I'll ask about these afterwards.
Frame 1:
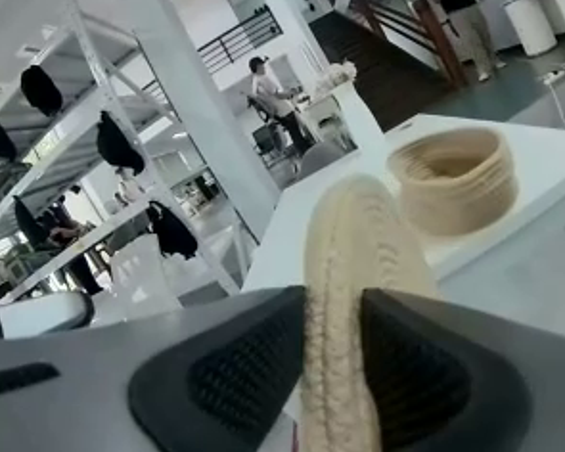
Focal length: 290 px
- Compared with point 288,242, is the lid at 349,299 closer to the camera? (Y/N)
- Y
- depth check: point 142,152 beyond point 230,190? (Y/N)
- N
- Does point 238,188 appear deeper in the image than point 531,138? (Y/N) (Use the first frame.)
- Y
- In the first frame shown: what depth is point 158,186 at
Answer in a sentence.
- Point 158,186 appears at a camera distance of 1158 millimeters.
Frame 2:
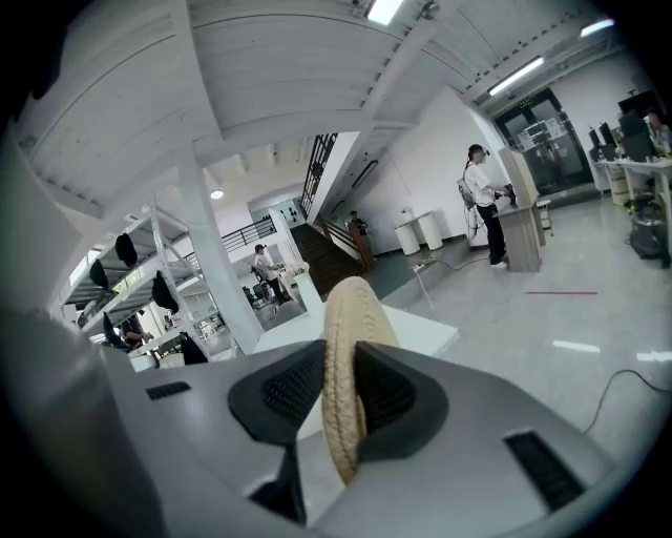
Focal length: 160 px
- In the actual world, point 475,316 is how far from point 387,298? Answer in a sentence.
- From point 475,316 to point 387,298 it is 981 millimeters.
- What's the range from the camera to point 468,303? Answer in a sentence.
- From where the picture was taken, point 468,303 is about 1340 millimeters away.
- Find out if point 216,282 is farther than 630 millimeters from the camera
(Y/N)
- Y
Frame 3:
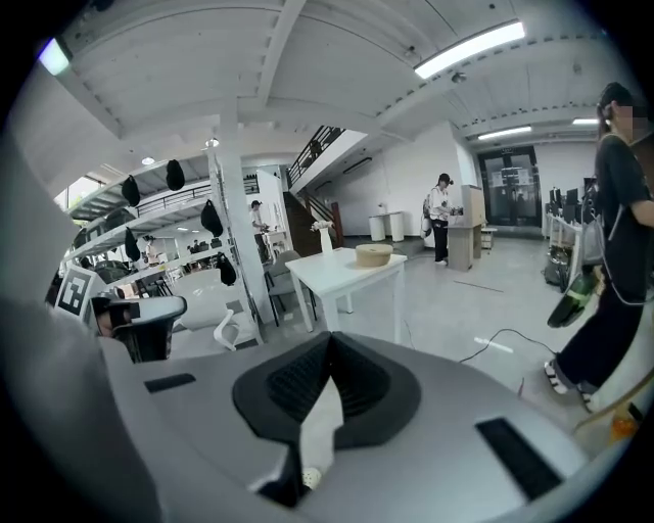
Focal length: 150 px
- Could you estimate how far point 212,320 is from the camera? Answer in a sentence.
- Measured from the camera, point 212,320 is 950 millimeters away.
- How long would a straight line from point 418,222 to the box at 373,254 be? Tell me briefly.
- Straight-line distance, point 418,222 to the box at 373,254: 3300 millimeters.
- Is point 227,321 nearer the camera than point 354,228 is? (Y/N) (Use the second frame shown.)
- Y
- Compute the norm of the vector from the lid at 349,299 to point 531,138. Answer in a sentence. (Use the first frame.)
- Taking depth into account, the lid at 349,299 and point 531,138 are 454 millimeters apart.
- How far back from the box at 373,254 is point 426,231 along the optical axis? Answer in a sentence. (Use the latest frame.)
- Measured from the camera, point 426,231 sits behind the box at 373,254 by 1667 millimeters.
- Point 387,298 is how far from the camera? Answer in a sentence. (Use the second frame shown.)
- Judging by eye, point 387,298 is 1869 millimeters from the camera.
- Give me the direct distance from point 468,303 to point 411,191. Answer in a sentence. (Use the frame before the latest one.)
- Point 468,303 and point 411,191 are 2652 millimeters apart.
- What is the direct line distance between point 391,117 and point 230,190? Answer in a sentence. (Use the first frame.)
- Going straight from point 391,117 to point 230,190 covers 2613 millimeters.
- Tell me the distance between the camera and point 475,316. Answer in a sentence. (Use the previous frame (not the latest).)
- The z-distance from the camera to point 475,316 is 1125 millimeters.
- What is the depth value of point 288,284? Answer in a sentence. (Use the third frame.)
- The z-distance from the camera to point 288,284 is 1708 millimeters.
